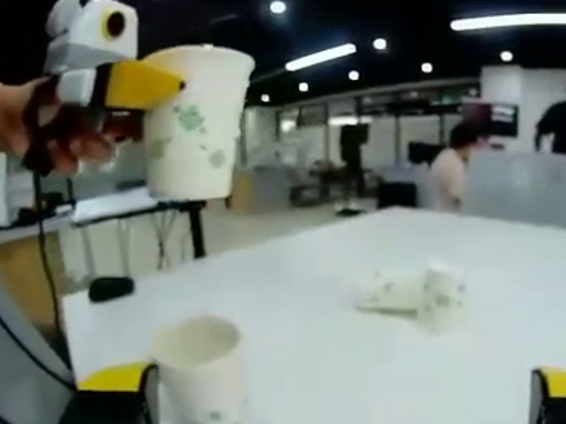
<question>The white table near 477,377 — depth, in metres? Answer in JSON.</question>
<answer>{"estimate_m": 0.26}</answer>
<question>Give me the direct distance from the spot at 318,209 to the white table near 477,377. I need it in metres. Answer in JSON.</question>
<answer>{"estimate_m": 5.13}</answer>
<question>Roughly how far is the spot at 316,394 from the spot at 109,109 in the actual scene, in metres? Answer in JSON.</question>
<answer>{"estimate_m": 0.29}</answer>
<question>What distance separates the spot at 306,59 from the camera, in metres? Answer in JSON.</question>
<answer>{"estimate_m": 4.71}</answer>
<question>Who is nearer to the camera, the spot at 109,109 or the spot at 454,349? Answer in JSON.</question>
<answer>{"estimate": "spot at 109,109"}</answer>
